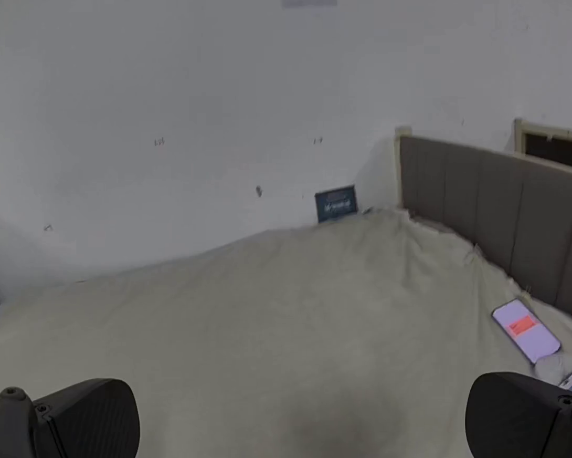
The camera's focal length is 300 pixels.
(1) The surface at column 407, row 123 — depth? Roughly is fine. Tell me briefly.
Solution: 118 centimetres or so.
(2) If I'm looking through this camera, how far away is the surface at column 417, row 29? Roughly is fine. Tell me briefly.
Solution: Its depth is about 103 centimetres.
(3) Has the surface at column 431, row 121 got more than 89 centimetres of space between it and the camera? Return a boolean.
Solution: True
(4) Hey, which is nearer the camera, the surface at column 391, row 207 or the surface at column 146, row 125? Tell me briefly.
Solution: The surface at column 146, row 125 is closer.
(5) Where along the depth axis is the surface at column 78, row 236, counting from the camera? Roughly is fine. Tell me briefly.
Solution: 111 centimetres from the camera.
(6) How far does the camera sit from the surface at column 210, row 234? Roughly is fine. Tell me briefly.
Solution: Close to 121 centimetres.
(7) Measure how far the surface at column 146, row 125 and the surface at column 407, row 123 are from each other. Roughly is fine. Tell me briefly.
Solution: approx 108 centimetres
